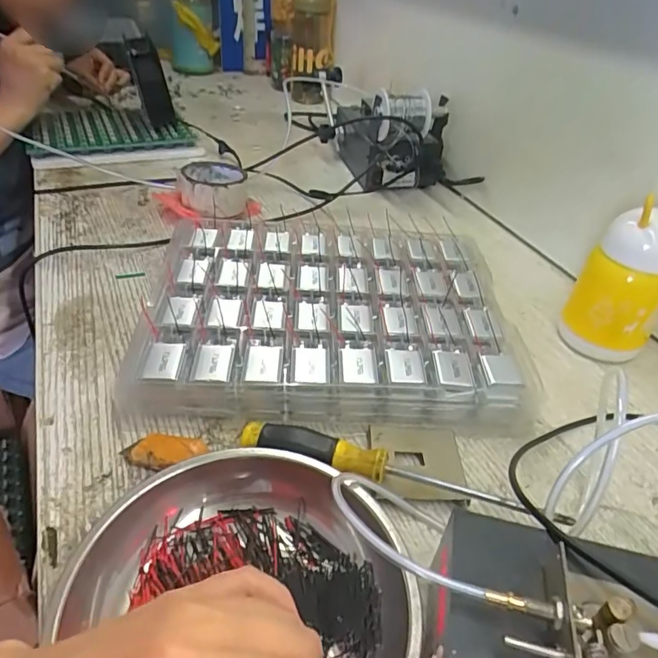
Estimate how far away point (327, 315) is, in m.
0.464
